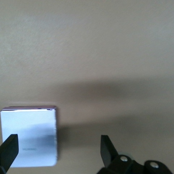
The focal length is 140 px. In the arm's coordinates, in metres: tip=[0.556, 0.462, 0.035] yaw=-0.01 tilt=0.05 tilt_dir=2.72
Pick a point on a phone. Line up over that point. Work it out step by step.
Phone: at (29, 136)
Going straight down, the gripper lands at: (63, 125)
Gap right in the image ≈ -0.045 m
Gap up in the image ≈ -0.007 m
Image right, in the arm's axes = (cos(yaw), sin(yaw)) = (cos(-0.01), sin(-0.01)) = (1.000, -0.010)
Image up, in the arm's axes = (-sin(yaw), cos(yaw)) = (0.010, 1.000)
Move = gap right × image right + gap up × image up = -0.045 × (1.000, -0.010) + (-0.007) × (0.010, 1.000) = (-0.045, -0.007) m
Target = tip + move = (0.556, 0.462) + (-0.045, -0.007) = (0.511, 0.455) m
Length of the move = √((-0.045)² + (-0.007)²) = 0.046 m
Lined up before the move (within 0.02 m)? 0.046 ≥ 0.02, so no
